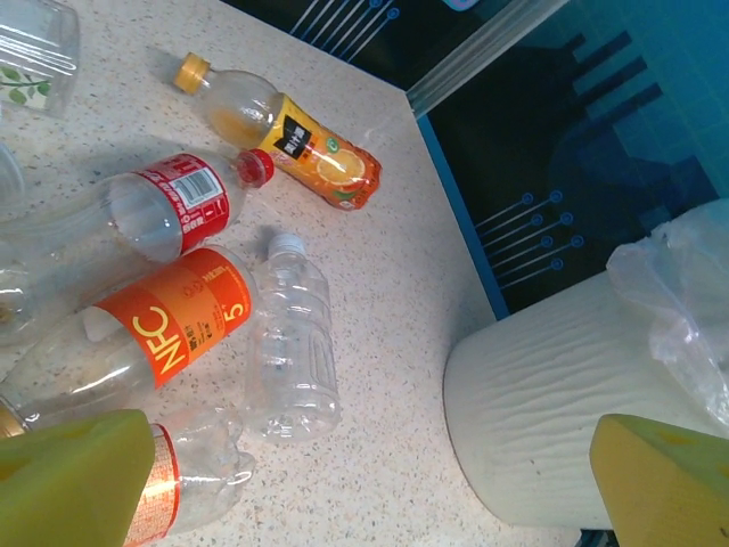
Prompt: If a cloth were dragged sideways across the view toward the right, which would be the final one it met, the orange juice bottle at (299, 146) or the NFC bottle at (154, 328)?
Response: The orange juice bottle.

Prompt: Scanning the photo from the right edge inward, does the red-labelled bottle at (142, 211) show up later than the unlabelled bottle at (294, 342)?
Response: Yes.

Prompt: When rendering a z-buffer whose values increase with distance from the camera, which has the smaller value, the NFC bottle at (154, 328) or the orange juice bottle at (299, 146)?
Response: The NFC bottle.

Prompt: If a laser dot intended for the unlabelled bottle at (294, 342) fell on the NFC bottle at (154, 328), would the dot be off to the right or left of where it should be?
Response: Left.

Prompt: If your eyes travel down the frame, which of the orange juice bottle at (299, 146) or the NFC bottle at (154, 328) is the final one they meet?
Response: The NFC bottle.

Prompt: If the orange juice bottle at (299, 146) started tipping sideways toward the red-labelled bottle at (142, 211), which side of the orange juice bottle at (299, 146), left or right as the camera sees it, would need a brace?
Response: Left.

